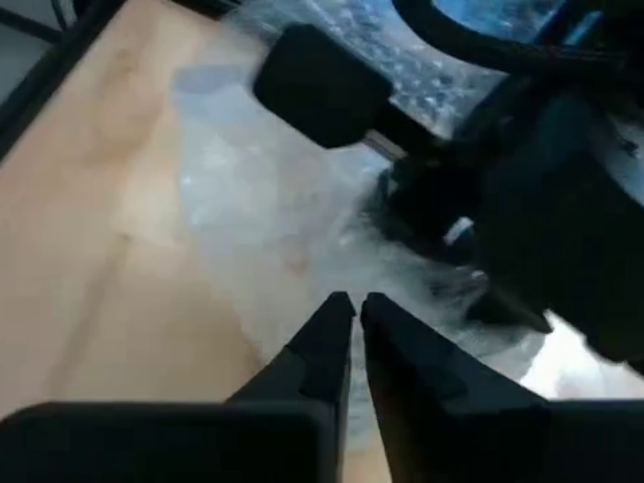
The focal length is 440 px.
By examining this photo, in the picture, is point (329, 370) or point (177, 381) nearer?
point (329, 370)

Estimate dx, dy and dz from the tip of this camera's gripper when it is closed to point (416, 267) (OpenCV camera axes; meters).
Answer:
(0.022, -0.009, 0.048)

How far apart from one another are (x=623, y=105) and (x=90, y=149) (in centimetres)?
24.9

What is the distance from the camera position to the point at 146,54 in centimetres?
31.7

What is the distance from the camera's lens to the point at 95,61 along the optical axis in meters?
0.291

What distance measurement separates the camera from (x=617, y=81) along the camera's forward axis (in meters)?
0.107

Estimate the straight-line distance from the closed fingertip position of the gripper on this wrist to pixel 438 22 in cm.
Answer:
8.0

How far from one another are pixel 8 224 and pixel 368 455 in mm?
201

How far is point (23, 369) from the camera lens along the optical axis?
0.169 meters

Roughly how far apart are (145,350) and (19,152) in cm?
12.6

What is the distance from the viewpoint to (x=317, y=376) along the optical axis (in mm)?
64

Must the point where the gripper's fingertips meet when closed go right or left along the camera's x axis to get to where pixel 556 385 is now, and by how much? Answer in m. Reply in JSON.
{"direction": "right", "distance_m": 0.154}

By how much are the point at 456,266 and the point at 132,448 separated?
133 millimetres

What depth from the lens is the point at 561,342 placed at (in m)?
0.330

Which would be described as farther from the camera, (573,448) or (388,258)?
(388,258)

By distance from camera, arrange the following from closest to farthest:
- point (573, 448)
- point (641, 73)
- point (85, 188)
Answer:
point (573, 448), point (641, 73), point (85, 188)

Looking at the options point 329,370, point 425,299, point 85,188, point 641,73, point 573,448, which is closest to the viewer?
point 573,448

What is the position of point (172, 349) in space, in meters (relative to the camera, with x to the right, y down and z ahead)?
(-0.069, 0.050, 0.202)

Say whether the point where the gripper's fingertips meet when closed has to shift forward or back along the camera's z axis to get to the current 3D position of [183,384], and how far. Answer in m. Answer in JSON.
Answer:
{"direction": "forward", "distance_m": 0.086}

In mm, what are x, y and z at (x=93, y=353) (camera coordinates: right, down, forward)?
(-97, 48, 185)

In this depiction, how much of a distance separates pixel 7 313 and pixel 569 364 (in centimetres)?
35.1

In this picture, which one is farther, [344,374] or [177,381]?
[177,381]

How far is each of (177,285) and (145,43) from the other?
0.206 m

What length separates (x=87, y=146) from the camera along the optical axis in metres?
0.246

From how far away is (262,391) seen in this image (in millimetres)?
60

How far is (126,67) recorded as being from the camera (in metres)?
0.300

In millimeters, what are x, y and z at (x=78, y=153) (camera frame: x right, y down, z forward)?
(-135, -49, 241)
